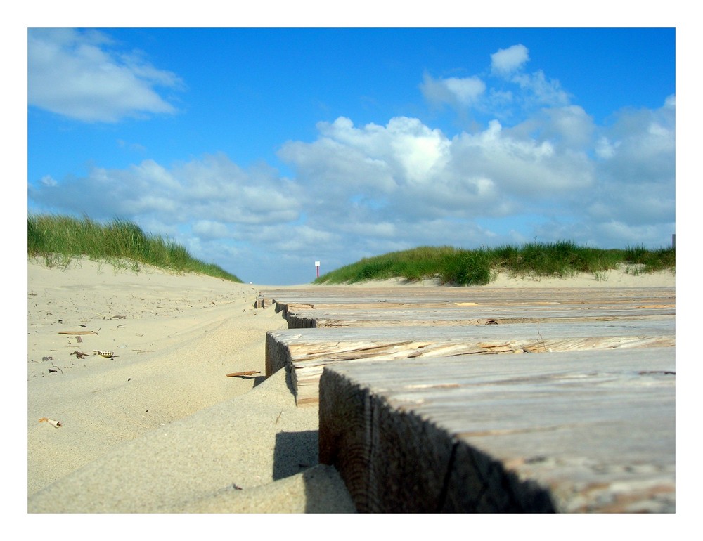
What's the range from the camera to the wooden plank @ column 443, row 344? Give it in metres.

1.018m.

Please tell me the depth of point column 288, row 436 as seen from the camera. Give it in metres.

0.957m.

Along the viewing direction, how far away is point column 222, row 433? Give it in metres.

0.973m.

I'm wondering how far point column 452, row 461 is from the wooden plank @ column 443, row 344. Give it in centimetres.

44.9cm.

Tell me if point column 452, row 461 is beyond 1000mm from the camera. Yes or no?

No.

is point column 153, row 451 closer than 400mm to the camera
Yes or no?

No.

